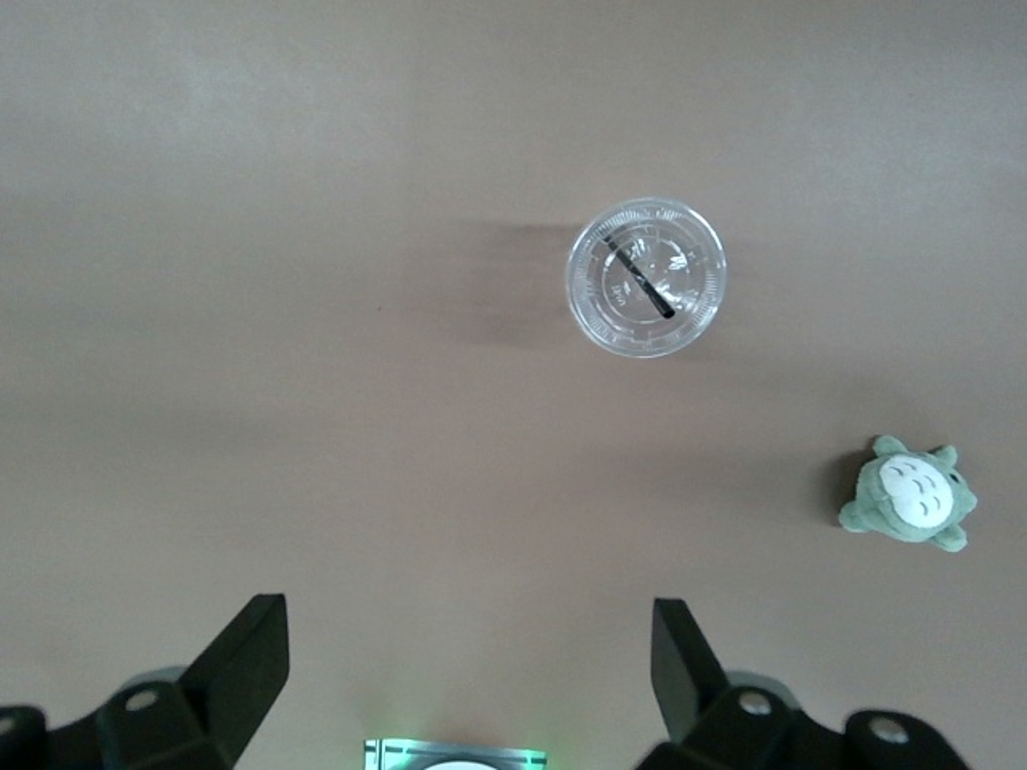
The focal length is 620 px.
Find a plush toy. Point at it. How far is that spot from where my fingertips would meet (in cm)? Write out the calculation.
Where the fingertips would meet: at (476, 613), depth ≈ 16.4 cm
Plush toy: at (915, 498), depth ≈ 51.3 cm
Forward = object depth - fingertip depth = 51.3 - 16.4 = 34.9 cm
Right of the fingertips ≈ 34.3 cm
Down from the fingertips ≈ 3.3 cm
Straight-line distance = √(forward² + right² + down²) = √(34.9² + 34.3² + 3.3²) = 49.0 cm
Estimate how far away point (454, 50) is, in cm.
47.2
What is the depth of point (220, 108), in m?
0.483
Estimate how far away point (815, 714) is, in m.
0.655
